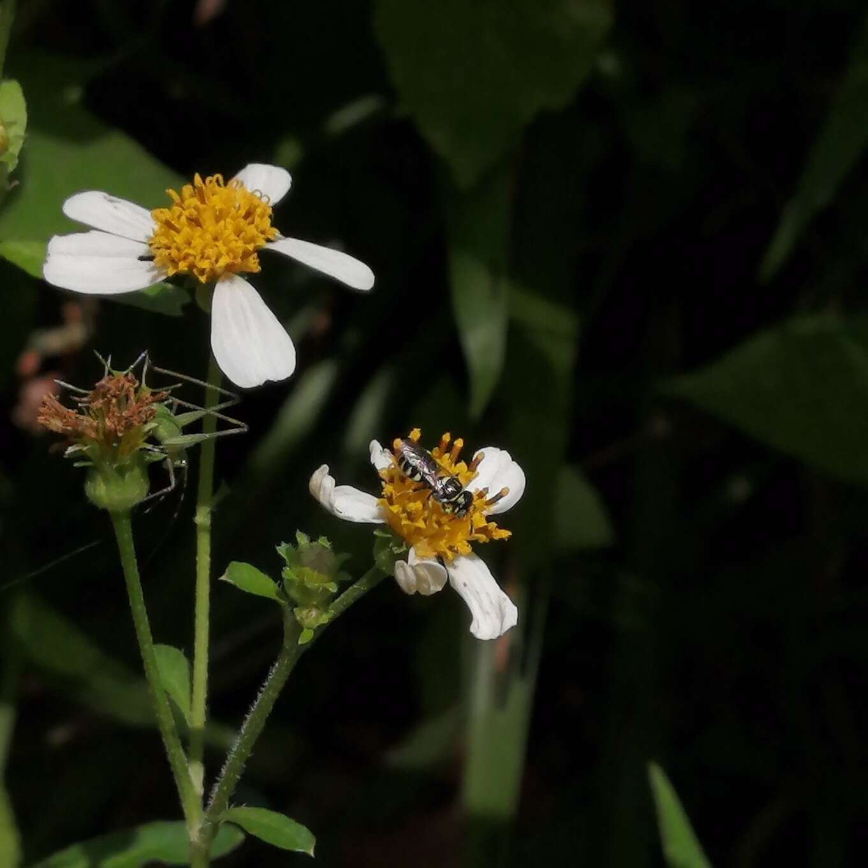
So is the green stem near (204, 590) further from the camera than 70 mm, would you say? yes
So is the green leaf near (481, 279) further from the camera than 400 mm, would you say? no
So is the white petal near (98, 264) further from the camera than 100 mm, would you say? yes
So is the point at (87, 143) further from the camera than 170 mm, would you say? yes
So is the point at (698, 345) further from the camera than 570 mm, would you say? no
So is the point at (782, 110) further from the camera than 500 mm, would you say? no
